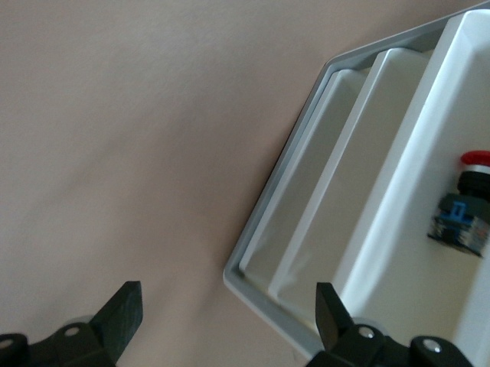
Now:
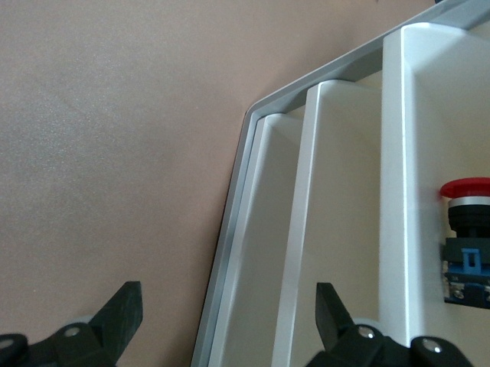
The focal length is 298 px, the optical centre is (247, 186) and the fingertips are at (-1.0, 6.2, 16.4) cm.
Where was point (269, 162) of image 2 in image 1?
[332, 109]
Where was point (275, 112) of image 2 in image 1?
[348, 67]
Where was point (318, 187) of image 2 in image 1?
[359, 134]
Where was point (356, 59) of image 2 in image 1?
[425, 33]
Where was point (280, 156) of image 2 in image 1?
[342, 105]
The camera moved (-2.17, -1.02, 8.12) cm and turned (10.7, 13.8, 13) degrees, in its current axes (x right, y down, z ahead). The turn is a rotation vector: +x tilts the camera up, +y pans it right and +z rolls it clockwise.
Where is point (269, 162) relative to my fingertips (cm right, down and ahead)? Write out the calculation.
Match in image 1: (332, 109)
Lens distortion: small
With the camera's turn undone = (332, 109) rotated by (-10.7, -13.8, -13) degrees = (245, 159)
Disparity in x = 245 - 269 = -24 px
Pixels from centre = 245 - 247 = -2 px
Depth = (focal length · move right - pixels from centre · move ahead) / disparity = (298 · (-2.17) - (-2) · 8.12) / (-24) = (-646.66 - (-16.24)) / (-24) = -630.42 / (-24) = 26.3 cm
Right of the camera = (x - centre x) · depth / focal length = (269 - 247) · 26.3 / 298 = 1.9 cm
Down from the camera = (y - centre y) · depth / focal length = (162 - 186) · 26.3 / 298 = -2.1 cm
From the fingertips = (right, down, depth) - fingertips = (1.9, -2.1, 26.3) - (-1.0, 6.2, 16.4) = (2.9, -8.3, 9.9) cm
Is that point where the fingertips would close? no
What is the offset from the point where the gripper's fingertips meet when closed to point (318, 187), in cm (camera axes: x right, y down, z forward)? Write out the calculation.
Match in image 1: (359, 134)
Lens distortion: small
With the camera's turn undone = (359, 134) rotated by (-10.7, -13.8, -13) degrees = (274, 177)
Disparity in x = 274 - 318 = -44 px
Pixels from centre = 274 - 247 = 27 px
Depth = (focal length · move right - pixels from centre · move ahead) / disparity = (298 · (-2.17) - 27 · 8.12) / (-44) = (-646.66 - 219.24) / (-44) = -865.9 / (-44) = 19.7 cm
Right of the camera = (x - centre x) · depth / focal length = (318 - 247) · 19.7 / 298 = 4.7 cm
Down from the camera = (y - centre y) · depth / focal length = (187 - 186) · 19.7 / 298 = 0.1 cm
From the fingertips = (right, down, depth) - fingertips = (4.7, 0.1, 19.7) - (-1.0, 6.2, 16.4) = (5.7, -6.1, 3.3) cm
Is that point where the fingertips would close? no
